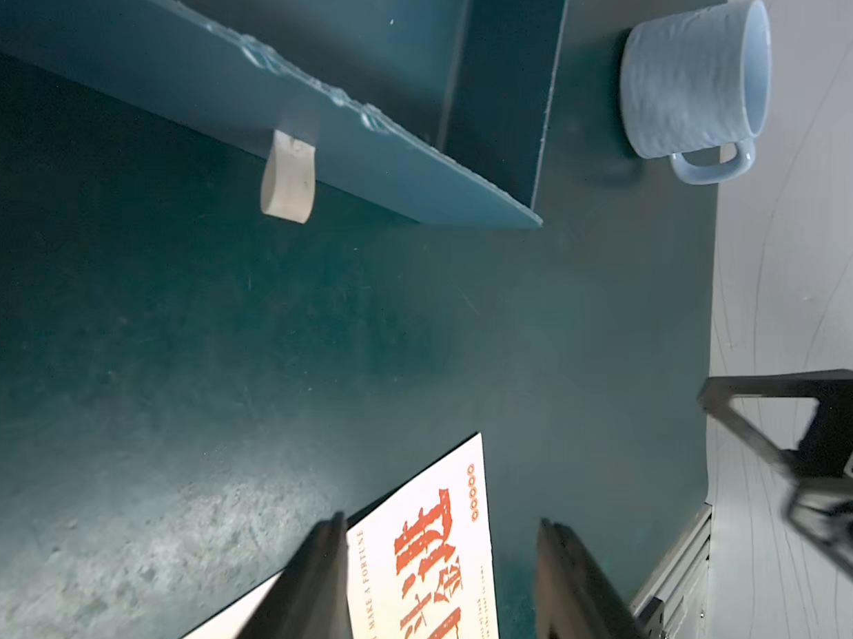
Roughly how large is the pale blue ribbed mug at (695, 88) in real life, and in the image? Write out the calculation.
Actual size ~ 13.1 cm
Edge pixels: (695, 11), (695, 184)
Apparent size = 184 - 11 = 173 px
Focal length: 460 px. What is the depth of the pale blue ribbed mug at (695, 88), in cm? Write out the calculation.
Distance = focal length * actual size / apparent size = 460 * 13.1 / 173 = 34.8 cm
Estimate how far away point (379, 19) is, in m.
0.198
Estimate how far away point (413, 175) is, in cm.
15.4
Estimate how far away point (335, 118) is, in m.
0.121
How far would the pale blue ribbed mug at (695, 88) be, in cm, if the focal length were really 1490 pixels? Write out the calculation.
Distance = focal length * actual size / apparent size = 1490 * 13.1 / 173 = 112.8 cm
